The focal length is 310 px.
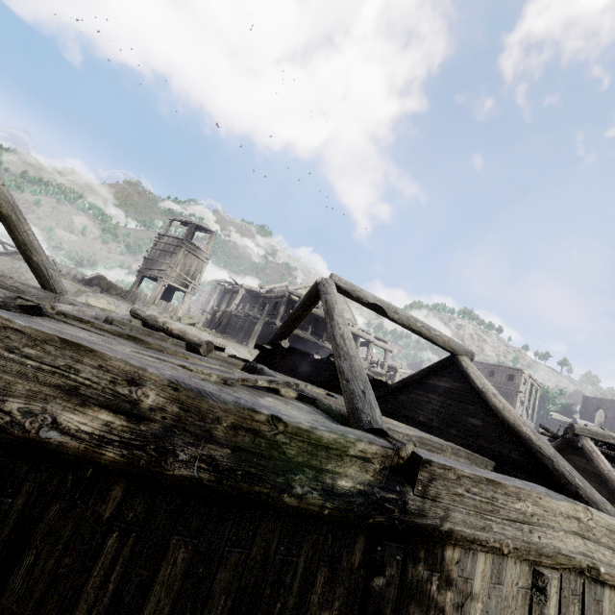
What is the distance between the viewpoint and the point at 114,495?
8.16 feet

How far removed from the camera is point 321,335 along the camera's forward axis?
27.1 m

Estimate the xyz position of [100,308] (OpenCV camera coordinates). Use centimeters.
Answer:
(-687, 5, 1020)

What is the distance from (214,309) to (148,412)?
1176 inches

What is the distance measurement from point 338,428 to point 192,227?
2726 centimetres

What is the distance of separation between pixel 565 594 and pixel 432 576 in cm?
212

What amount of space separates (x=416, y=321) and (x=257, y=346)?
5.25 m

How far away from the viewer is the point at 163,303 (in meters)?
25.8

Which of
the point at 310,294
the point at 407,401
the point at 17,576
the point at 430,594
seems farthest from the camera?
the point at 407,401

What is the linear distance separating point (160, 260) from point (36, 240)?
772 inches

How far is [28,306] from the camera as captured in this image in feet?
13.2

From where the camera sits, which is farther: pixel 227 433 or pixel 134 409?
pixel 227 433

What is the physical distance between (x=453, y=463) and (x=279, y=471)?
2.26 metres

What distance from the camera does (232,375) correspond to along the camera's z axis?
4184 mm

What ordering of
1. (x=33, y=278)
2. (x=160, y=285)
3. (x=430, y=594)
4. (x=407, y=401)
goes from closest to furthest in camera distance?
1. (x=430, y=594)
2. (x=407, y=401)
3. (x=33, y=278)
4. (x=160, y=285)

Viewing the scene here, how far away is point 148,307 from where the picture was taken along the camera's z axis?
67.7 ft

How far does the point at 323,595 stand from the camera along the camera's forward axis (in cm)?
292

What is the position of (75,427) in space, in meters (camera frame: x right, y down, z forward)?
(-1.77, 0.91, 2.35)

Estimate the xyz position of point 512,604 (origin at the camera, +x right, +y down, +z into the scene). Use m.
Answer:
(2.42, 3.51, 3.63)

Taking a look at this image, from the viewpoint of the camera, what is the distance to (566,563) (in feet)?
12.8

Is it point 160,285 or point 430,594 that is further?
point 160,285

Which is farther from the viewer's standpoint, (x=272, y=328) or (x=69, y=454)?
(x=272, y=328)

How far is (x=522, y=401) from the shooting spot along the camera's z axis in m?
39.8
